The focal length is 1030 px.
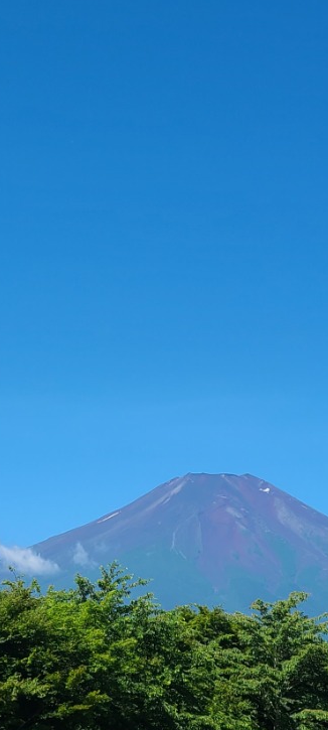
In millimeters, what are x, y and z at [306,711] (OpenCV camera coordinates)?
(4994, 12359, 35039)

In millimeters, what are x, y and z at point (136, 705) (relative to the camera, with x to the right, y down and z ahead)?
(-929, 11634, 33568)

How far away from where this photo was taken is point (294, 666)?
36.2 metres

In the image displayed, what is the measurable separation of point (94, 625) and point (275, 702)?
7.26 meters

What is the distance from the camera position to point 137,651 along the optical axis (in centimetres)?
3696

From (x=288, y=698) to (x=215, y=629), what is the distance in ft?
38.2

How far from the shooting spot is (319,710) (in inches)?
1394

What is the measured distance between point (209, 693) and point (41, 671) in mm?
8956

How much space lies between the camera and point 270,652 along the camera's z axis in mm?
37944

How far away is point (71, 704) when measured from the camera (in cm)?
3065

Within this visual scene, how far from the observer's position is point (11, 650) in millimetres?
31388

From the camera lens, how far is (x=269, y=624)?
127 feet

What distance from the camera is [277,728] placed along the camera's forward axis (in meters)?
36.4

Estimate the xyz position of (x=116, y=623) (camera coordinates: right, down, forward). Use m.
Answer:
(-1.75, 9.73, 36.99)

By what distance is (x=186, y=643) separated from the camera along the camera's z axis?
1591 inches
